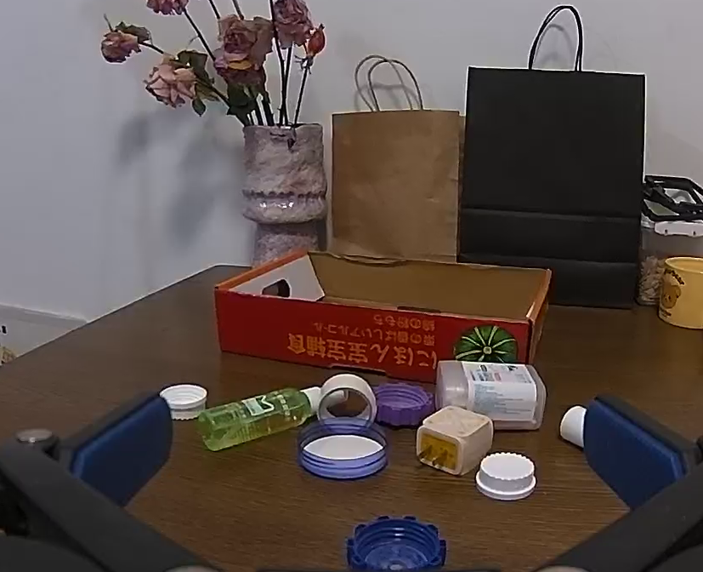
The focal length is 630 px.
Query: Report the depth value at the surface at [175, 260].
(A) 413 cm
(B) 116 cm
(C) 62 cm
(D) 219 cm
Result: B
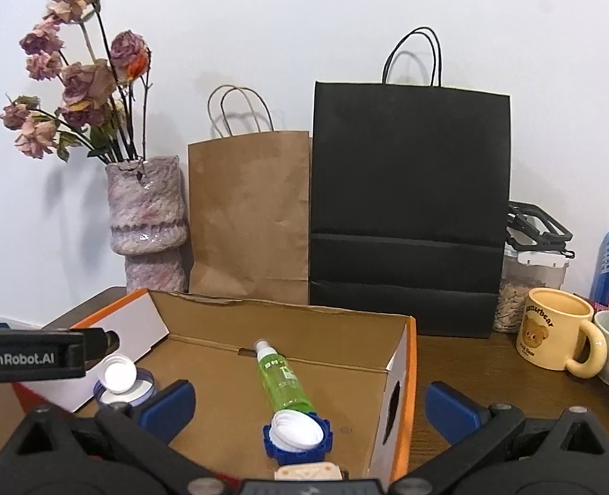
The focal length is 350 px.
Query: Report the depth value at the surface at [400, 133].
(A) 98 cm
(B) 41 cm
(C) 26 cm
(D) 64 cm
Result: B
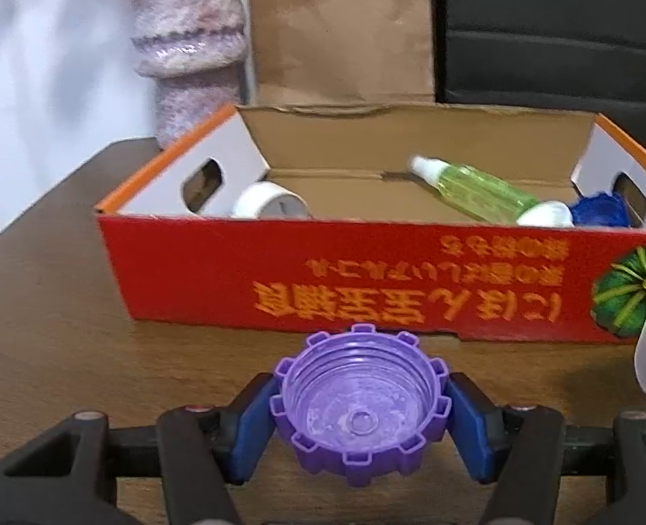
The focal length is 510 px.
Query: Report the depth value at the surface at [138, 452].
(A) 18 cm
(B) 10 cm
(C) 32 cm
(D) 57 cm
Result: B
